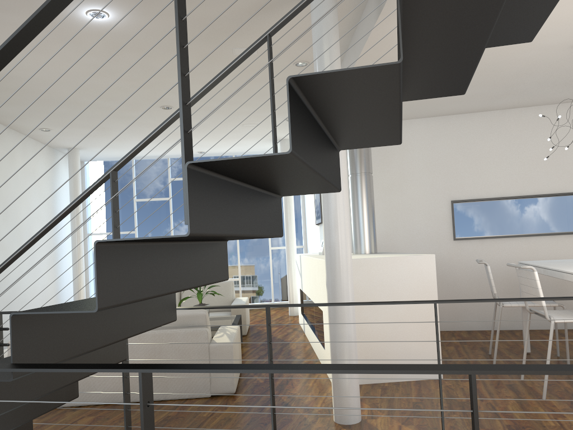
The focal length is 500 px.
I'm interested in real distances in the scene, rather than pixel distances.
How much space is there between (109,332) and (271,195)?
741 millimetres

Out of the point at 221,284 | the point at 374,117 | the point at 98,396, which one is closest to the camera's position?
the point at 374,117

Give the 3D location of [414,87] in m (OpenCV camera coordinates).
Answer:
(0.45, -0.50, 1.75)

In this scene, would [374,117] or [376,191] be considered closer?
[374,117]

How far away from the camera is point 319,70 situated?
269 centimetres

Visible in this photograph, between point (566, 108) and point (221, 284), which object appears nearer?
point (566, 108)

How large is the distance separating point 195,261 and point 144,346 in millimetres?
1704

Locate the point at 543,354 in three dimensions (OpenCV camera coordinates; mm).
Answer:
(2011, 988, 3889)

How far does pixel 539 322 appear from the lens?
4863 mm

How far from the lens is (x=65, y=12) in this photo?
2930mm

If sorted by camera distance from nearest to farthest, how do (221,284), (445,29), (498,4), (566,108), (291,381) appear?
(498,4) → (445,29) → (291,381) → (566,108) → (221,284)

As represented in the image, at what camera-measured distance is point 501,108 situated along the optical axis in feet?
16.2

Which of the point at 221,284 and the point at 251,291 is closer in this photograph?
the point at 221,284

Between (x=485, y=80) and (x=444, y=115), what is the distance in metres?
1.09

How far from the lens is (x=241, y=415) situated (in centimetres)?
284

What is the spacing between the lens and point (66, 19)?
3020 mm

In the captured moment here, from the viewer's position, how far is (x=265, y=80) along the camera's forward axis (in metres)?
4.34

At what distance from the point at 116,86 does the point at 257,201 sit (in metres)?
3.15

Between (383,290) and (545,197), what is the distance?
8.56ft

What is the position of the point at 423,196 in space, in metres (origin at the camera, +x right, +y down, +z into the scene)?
(1.42, -0.33, 5.13)

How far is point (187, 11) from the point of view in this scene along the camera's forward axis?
118 inches

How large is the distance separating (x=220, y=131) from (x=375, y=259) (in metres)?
3.43

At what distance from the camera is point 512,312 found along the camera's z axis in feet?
16.1
